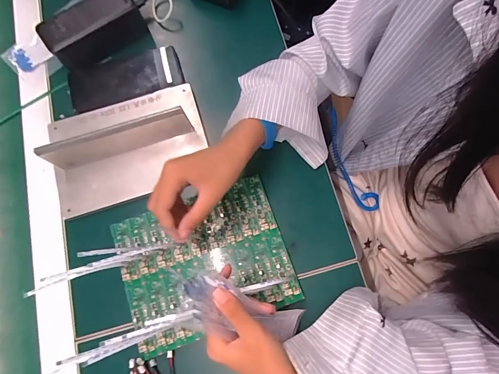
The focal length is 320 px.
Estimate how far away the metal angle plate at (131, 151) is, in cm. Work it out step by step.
Endpoints: (35, 154), (196, 105)
Real span ≈ 21.5 cm
Span in pixels = √((196 - 35)² + (154 - 105)²) = 168 px
Distance from the camera = focal length · real span / span in pixels = 320 · 21.5 / 168 = 41.0 cm
